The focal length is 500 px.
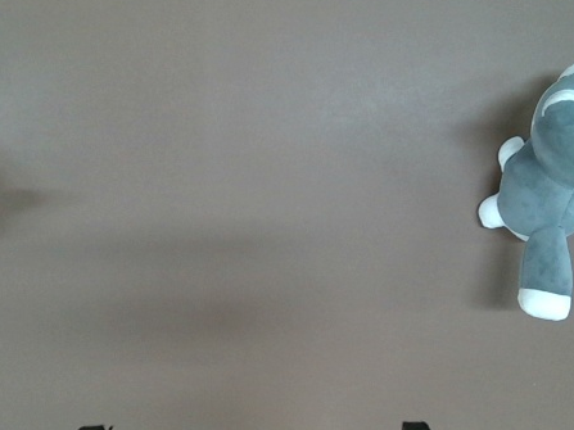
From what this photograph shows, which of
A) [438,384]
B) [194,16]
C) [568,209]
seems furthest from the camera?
[438,384]

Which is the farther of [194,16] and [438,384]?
[438,384]

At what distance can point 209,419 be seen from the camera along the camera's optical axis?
660 mm

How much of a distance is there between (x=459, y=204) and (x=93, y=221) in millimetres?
459

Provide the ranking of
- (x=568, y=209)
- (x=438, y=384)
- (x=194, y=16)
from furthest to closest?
(x=438, y=384), (x=194, y=16), (x=568, y=209)

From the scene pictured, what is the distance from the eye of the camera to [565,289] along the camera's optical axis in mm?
507

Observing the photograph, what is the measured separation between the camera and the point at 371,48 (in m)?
0.596

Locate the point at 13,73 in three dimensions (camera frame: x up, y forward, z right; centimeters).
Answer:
(17.0, 61.1, -33.1)

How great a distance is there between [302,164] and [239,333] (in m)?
0.232

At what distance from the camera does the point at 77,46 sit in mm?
605

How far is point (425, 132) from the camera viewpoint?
60.5 cm

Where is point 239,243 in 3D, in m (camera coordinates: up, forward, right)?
(-0.036, 0.629, -0.060)

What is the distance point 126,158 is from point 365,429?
0.474m

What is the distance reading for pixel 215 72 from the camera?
1.982 ft

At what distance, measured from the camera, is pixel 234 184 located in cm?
62.0

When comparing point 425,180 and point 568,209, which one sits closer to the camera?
point 568,209

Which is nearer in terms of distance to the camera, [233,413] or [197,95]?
[197,95]

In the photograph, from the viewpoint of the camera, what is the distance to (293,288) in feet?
2.080

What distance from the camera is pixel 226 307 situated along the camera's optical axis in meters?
0.640

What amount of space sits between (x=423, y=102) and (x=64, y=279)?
50.3 cm

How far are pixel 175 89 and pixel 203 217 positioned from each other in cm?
15.8

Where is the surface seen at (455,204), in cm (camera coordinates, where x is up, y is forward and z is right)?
(1.2, 61.5, 20.8)

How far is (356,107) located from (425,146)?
3.81 inches
